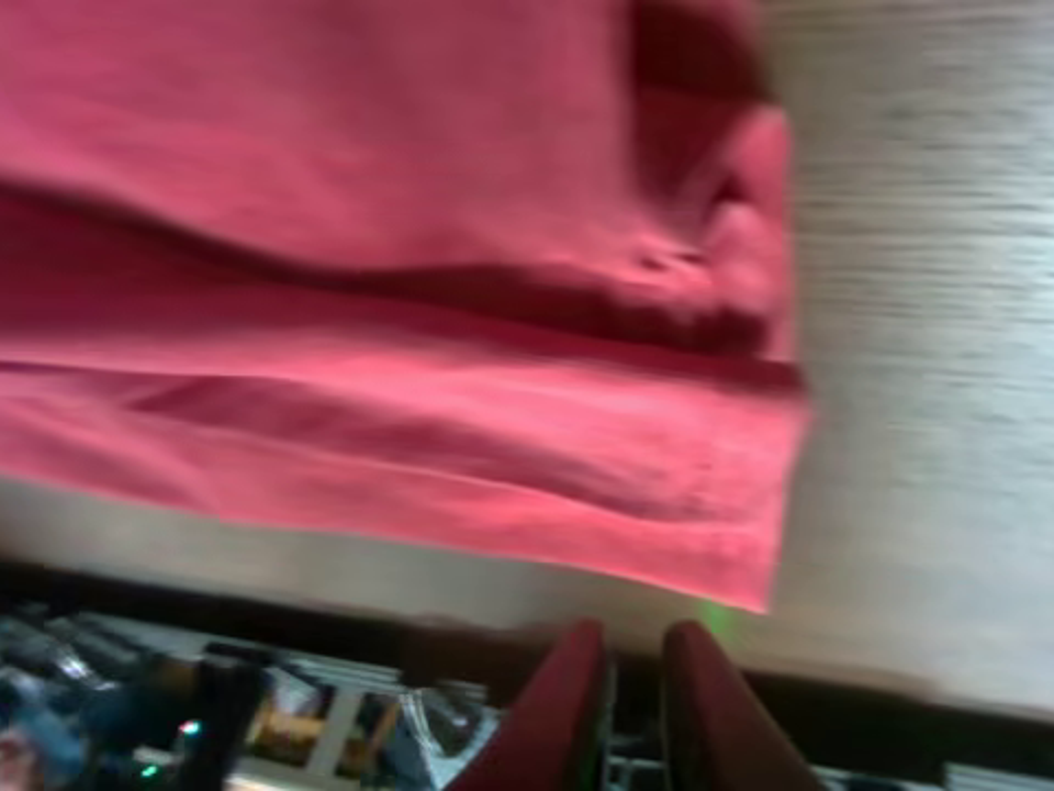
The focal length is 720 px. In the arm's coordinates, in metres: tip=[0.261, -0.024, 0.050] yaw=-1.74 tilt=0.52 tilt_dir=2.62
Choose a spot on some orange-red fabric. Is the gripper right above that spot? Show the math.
Orange-red fabric: at (365, 293)
Where the gripper would land: (688, 382)
Gap right in the image ~ -0.056 m
Gap up in the image ~ 0.010 m
Image right, in the arm's axes = (cos(yaw), sin(yaw)) = (cos(-1.74), sin(-1.74)) = (-0.168, -0.986)
Image up, in the arm's axes = (-sin(yaw), cos(yaw)) = (0.986, -0.168)
Move = gap right * image right + gap up * image up = -0.056 * (-0.168, -0.986) + 0.010 * (0.986, -0.168) = (0.019, 0.054) m
Goal = tip + move = (0.261, -0.024) + (0.019, 0.054) = (0.280, 0.030) m
Length of the move = sqrt(0.019**2 + 0.054**2) = 0.057 m
Lined up (within 0.02 m)? 0.057 >= 0.02, so no
